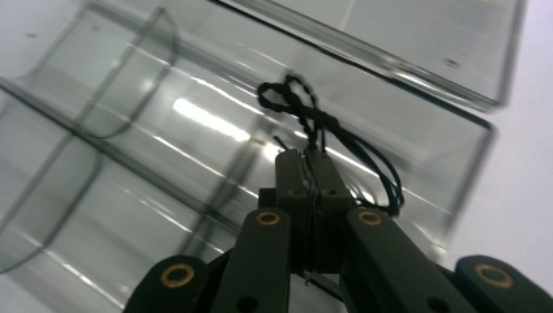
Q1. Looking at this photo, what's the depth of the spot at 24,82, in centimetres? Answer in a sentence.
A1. The distance between the lens and the spot at 24,82 is 13.7 centimetres.

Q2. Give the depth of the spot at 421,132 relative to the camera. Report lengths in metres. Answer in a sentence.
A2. From the viewpoint of this photo, the spot at 421,132 is 0.119 metres away.

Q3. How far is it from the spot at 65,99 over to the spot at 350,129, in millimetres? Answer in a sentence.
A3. The straight-line distance between the spot at 65,99 and the spot at 350,129 is 133 millimetres.

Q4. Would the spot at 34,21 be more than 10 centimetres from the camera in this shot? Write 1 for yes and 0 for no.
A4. 1

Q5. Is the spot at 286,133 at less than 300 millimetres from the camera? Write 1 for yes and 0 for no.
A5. 1

